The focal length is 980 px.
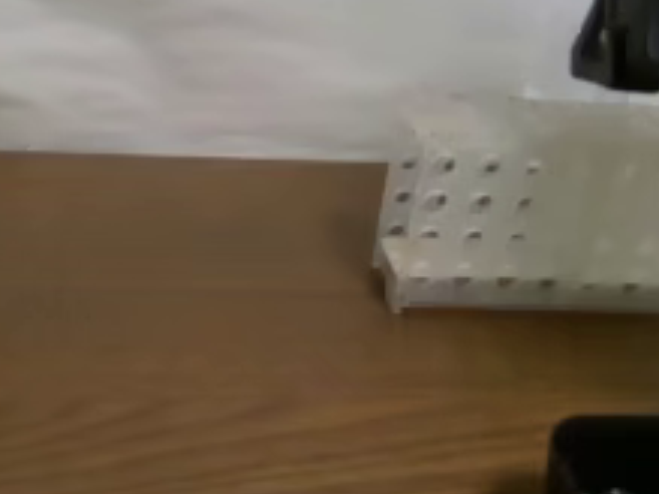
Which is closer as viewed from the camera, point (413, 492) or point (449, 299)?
point (413, 492)

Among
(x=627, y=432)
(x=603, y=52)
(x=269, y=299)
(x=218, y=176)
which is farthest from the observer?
(x=218, y=176)

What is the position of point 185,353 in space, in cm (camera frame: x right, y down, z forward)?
(-6.6, 4.9, 43.6)

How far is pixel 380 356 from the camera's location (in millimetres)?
458

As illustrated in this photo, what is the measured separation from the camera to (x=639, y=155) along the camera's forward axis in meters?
0.49

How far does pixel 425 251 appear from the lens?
491 mm

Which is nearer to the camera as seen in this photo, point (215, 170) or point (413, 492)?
point (413, 492)

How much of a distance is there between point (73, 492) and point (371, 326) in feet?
0.60

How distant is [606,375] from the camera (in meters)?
0.47

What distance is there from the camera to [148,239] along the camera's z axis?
0.53 m

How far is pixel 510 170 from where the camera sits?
0.48 meters

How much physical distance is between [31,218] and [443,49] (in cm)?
28.1

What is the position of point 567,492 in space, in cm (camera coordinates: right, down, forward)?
(7.9, 8.3, 34.1)

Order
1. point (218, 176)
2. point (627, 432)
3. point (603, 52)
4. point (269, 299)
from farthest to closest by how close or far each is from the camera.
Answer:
point (218, 176), point (269, 299), point (603, 52), point (627, 432)

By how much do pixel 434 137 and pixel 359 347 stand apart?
0.10 m

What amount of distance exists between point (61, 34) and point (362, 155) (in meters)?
0.21

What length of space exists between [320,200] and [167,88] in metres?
0.12

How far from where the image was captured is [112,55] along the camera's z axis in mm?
597

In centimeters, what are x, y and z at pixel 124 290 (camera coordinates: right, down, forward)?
(-10.3, 2.2, 47.7)

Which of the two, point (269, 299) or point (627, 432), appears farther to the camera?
point (269, 299)

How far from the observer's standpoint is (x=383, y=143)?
66.3cm

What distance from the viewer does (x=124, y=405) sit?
398 mm

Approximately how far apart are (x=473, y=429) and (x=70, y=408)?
0.17m
